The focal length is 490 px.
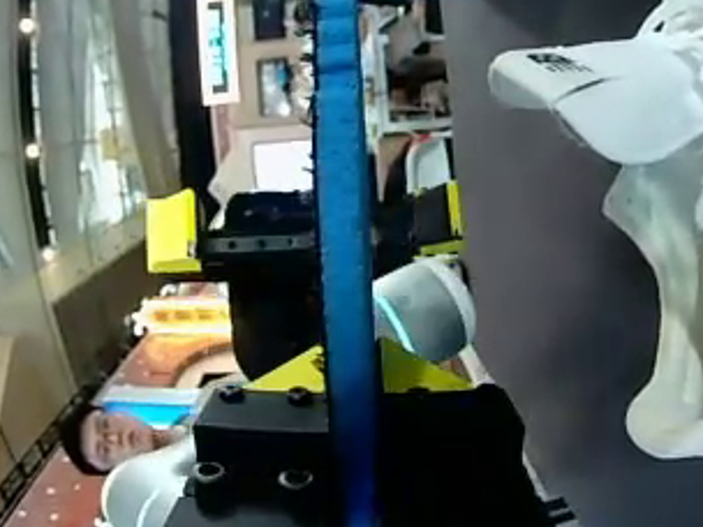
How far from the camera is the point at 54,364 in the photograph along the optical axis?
4896mm

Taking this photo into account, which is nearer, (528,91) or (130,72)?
(528,91)

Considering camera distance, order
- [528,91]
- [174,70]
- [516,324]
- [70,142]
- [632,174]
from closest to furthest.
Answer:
[528,91]
[632,174]
[516,324]
[70,142]
[174,70]

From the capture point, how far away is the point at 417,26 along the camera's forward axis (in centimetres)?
211.9

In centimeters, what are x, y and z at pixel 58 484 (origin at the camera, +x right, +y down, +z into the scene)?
(-222.7, 185.4, 303.7)

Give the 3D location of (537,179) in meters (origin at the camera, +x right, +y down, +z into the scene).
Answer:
(0.222, -0.094, 0.544)

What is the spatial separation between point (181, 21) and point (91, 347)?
4.424 meters

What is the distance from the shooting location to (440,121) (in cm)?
252.7

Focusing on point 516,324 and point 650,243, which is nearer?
point 650,243

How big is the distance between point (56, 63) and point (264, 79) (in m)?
2.784

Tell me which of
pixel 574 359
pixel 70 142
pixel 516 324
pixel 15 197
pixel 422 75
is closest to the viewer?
pixel 574 359

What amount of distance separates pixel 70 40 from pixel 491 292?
20.831 ft

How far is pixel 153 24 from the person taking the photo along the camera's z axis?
18.093 ft

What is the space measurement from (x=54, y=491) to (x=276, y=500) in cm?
408.5

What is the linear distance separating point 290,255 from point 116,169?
21.772 feet

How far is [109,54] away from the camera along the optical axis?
212.35 inches

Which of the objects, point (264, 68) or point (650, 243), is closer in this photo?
point (650, 243)

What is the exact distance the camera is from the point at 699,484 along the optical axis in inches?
10.61

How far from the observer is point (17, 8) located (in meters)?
4.407

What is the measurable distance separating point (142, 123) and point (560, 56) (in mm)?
6727

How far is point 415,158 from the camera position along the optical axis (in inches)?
56.75

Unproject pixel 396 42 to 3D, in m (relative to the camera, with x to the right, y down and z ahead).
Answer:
(0.241, -1.163, 2.386)

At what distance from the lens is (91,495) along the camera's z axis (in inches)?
116.87
